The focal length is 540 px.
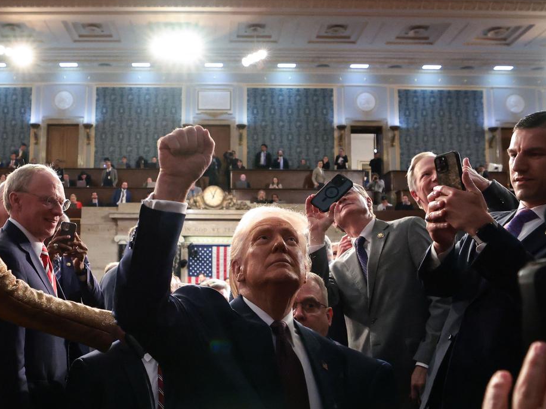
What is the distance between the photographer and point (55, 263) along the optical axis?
9.00 feet

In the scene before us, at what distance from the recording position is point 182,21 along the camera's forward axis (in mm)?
12176

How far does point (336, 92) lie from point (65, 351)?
13.9 m

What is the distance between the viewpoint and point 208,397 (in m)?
1.35

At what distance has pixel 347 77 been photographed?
15.1 m

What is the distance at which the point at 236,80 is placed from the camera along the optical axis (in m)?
14.9

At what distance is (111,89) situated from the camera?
1472 cm

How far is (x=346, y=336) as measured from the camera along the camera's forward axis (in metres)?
2.81

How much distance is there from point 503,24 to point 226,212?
25.4 feet

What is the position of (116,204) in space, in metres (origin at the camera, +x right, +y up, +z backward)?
(-3.33, -0.01, -11.26)

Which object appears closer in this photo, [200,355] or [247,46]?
[200,355]

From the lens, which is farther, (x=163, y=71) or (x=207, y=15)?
(x=163, y=71)

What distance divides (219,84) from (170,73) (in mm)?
1380

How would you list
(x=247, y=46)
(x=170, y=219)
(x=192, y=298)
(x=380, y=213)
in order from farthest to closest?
(x=247, y=46) > (x=380, y=213) > (x=192, y=298) > (x=170, y=219)

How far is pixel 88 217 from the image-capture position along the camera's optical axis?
1071cm

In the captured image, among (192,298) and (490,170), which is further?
(490,170)

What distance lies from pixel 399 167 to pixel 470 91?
305cm

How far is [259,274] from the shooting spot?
64.4 inches

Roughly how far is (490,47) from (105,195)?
1019cm

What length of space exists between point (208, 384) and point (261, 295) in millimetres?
347

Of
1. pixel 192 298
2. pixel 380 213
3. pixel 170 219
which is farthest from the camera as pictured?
pixel 380 213

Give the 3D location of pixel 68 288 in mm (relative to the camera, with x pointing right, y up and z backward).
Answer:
(-1030, -427, -2648)

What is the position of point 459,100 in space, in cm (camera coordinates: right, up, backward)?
(513, 288, -1537)
